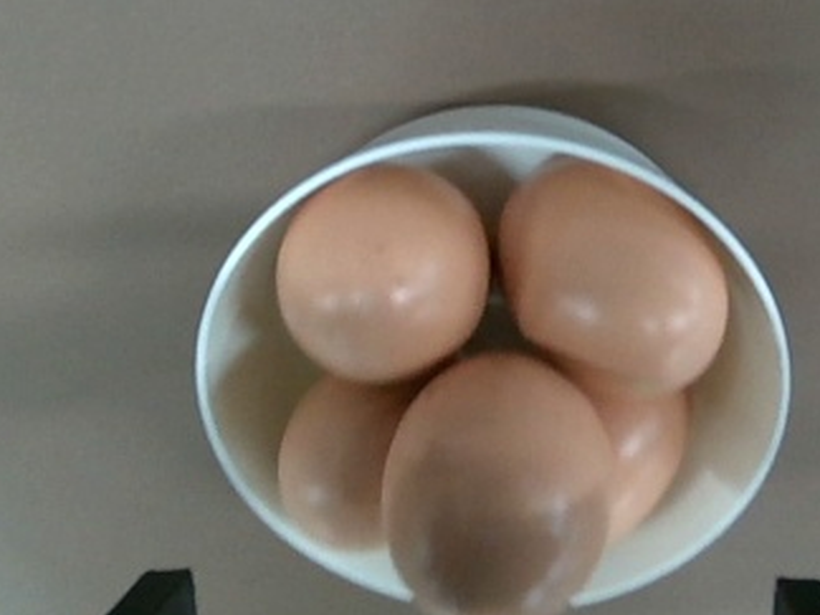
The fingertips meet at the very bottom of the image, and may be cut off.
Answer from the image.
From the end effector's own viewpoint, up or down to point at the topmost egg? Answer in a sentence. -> In the wrist camera frame, the gripper points at the topmost egg by going up.
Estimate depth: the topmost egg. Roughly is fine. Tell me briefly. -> The topmost egg sits 18 centimeters from the camera.
